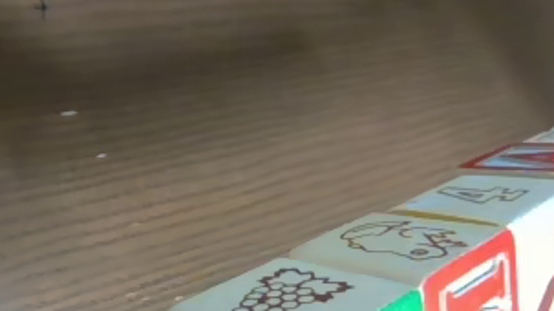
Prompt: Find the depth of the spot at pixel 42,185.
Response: about 0.181 m

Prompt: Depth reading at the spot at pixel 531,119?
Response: about 0.405 m

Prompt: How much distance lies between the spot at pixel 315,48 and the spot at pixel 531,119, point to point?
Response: about 0.192 m

